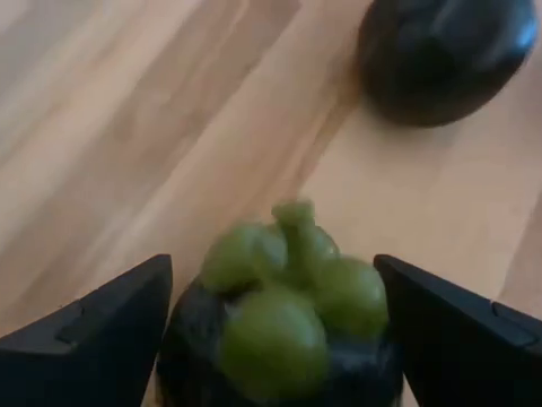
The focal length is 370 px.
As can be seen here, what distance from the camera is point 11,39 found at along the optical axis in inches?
5.47

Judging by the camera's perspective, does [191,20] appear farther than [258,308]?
Yes

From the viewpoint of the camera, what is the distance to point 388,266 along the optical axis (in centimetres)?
10.0

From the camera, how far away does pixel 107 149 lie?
137 millimetres

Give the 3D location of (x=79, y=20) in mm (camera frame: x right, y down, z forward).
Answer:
(-80, -76, 147)

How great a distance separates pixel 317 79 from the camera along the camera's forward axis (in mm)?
164

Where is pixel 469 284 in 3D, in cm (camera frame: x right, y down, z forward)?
(8.1, 3.3, 15.5)

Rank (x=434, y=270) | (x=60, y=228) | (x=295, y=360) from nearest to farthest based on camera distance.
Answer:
(x=295, y=360) → (x=60, y=228) → (x=434, y=270)

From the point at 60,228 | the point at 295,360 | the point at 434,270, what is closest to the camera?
the point at 295,360

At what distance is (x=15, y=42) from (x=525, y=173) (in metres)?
0.227

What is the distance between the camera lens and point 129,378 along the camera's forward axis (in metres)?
0.073

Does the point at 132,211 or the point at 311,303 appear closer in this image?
the point at 311,303

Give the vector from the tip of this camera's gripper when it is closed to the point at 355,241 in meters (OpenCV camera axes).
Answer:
(0.031, -0.005, 0.039)

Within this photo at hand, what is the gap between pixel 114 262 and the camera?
0.418 feet

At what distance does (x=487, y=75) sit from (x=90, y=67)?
0.149m

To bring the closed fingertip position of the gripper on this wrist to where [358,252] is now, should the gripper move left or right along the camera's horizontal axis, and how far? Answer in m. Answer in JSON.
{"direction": "right", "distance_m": 0.032}

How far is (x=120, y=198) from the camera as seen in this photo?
133 mm

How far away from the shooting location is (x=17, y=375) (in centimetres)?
4.0

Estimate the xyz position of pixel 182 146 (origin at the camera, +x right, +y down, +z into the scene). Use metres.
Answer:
(-0.035, -0.023, 0.143)

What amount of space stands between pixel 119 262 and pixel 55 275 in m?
0.022

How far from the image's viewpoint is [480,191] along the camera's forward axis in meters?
0.167

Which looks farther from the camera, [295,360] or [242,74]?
[242,74]

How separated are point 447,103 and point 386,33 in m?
0.034

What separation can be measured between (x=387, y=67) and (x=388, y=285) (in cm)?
8.1

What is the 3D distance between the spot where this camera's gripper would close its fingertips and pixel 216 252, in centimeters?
2.4

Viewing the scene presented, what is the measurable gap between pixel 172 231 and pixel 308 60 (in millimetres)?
96

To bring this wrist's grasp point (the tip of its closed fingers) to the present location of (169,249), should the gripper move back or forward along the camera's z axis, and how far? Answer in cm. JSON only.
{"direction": "forward", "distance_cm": 2.3}
